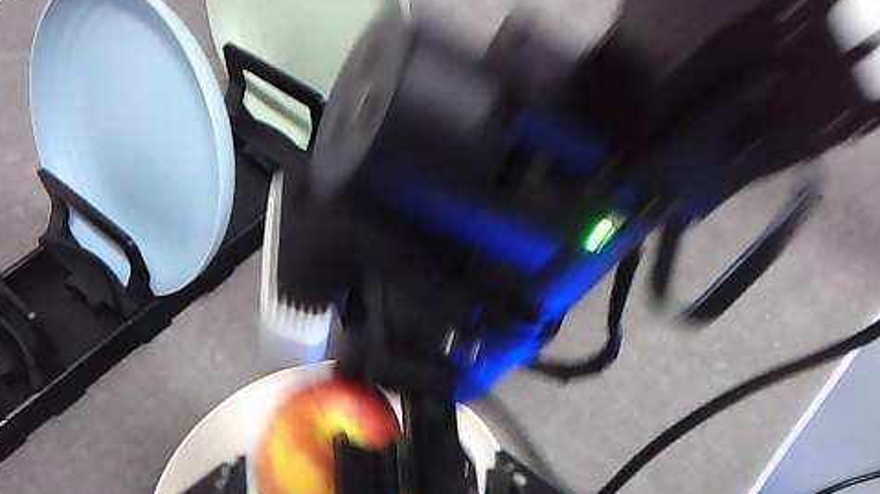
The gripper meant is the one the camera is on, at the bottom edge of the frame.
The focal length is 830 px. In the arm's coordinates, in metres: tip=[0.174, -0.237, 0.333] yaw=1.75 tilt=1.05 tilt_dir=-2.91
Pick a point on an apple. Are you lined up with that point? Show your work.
Apple: at (294, 454)
Where the gripper would land if it went straight down: below the image
Error right in the image ≈ -0.035 m
Error up in the image ≈ 0.074 m
Image right, in the arm's axes = (cos(yaw), sin(yaw)) = (cos(1.75), sin(1.75)) = (-0.178, 0.984)
Image up, in the arm's axes = (-sin(yaw), cos(yaw)) = (-0.984, -0.178)
Move = error right × image right + error up × image up = -0.035 × (-0.178, 0.984) + 0.074 × (-0.984, -0.178) = (-0.067, -0.048) m
Target = tip + move = (0.174, -0.237) + (-0.067, -0.048) = (0.107, -0.285) m
Length of the move = √((-0.067)² + (-0.048)²) = 0.082 m
Lined up (within 0.02 m)? 0.082 ≥ 0.02, so no
